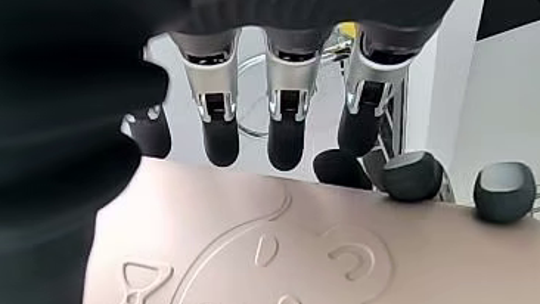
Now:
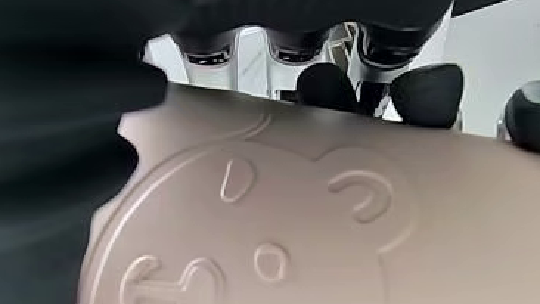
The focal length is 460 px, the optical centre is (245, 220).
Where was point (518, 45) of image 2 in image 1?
out of view
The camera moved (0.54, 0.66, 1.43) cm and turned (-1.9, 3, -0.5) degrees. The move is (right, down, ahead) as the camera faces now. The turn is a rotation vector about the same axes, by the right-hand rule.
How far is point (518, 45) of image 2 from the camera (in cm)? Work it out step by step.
Match in image 1: out of view, so can't triangulate
Depth by eye ≈ 55.0 cm
